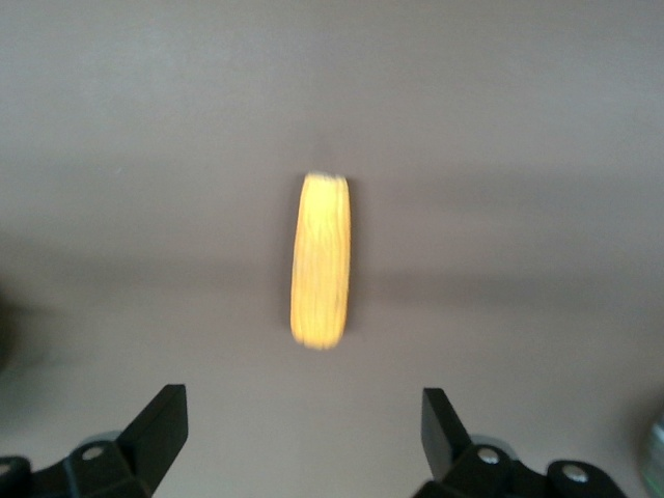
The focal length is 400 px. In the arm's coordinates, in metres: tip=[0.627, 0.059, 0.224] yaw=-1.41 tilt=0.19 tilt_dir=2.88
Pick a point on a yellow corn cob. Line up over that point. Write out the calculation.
Yellow corn cob: at (322, 254)
Spot straight below the gripper: (336, 261)
Error right in the image: about -0.011 m
Error up in the image: about 0.006 m
Image right, in the arm's axes = (cos(yaw), sin(yaw)) = (cos(-1.41), sin(-1.41)) = (0.160, -0.987)
Image up, in the arm's axes = (-sin(yaw), cos(yaw)) = (0.987, 0.160)
Move = error right * image right + error up * image up = -0.011 * (0.160, -0.987) + 0.006 * (0.987, 0.160) = (0.004, 0.012) m
New position = tip + move = (0.627, 0.059) + (0.004, 0.012) = (0.631, 0.071) m
Distance to move = sqrt(0.004^2 + 0.012^2) = 0.013 m
Lined up already (within 0.02 m)? 0.013 < 0.02, so yes
